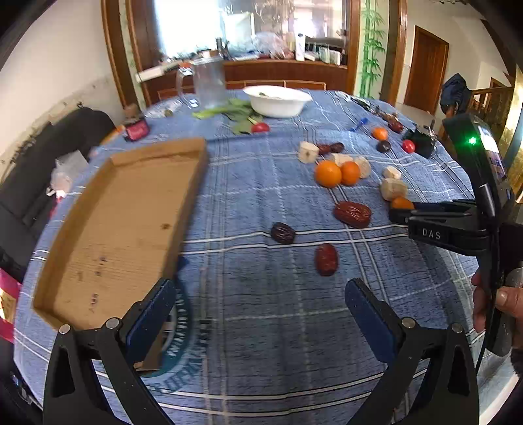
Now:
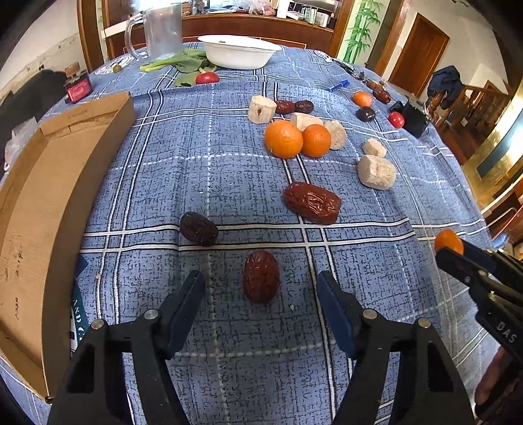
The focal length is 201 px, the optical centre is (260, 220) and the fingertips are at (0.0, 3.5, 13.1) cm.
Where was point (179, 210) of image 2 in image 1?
[265, 223]
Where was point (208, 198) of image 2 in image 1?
[283, 215]
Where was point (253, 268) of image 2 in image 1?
[322, 253]
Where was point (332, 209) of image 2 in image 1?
[366, 215]
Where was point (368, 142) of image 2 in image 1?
[387, 169]
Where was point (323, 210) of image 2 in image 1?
[360, 217]
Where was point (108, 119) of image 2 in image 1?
[184, 157]
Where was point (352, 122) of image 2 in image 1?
[374, 155]
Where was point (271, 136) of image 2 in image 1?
[319, 173]
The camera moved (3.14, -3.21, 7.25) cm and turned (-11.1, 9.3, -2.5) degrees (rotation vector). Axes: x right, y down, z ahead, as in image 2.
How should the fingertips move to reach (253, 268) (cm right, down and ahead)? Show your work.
Same point in image 1: (322, 253)
Lens distortion: small
With the camera's turn undone = (322, 253) rotated by (11.1, -9.3, 2.5) degrees = (286, 215)
Disparity in y = 215 - 268 = -53 px
Pixels from centre = 215 - 220 = -5 px
Depth = (focal length × move down - pixels from centre × move ahead) / disparity = (201 × (-3.21) - (-5) × 7.25) / (-53) = (-645.21 - (-36.25)) / (-53) = -608.96 / (-53) = 11.5 cm
Right of the camera = (x - centre x) × depth / focal length = (253 - 260) × 11.5 / 201 = -0.4 cm
Down from the camera = (y - centre y) × depth / focal length = (268 - 220) × 11.5 / 201 = 2.7 cm
From the fingertips = (right, down, depth) - fingertips = (-0.4, 2.7, 11.5) - (0.0, 3.5, 13.1) = (-0.4, -0.8, -1.6) cm
Between the fingers? maybe
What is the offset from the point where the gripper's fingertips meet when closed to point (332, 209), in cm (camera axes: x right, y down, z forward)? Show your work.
Same point in image 1: (366, 215)
Lens distortion: large, but it has little effect on this depth
With the camera's turn undone = (366, 215) rotated by (11.1, -9.3, 2.5) degrees = (330, 181)
Disparity in y = 181 - 209 = -28 px
Pixels from centre = 181 - 220 = -39 px
Depth = (focal length × move down - pixels from centre × move ahead) / disparity = (201 × (-3.21) - (-39) × 7.25) / (-28) = (-645.21 - (-282.75)) / (-28) = -362.46 / (-28) = 12.9 cm
Right of the camera ≈ 4.8 cm
Down from the camera ≈ -0.7 cm
From the fingertips = (right, down, depth) - fingertips = (4.8, -0.7, 12.9) - (0.0, 3.5, 13.1) = (4.8, -4.2, -0.2) cm
Between the fingers? no
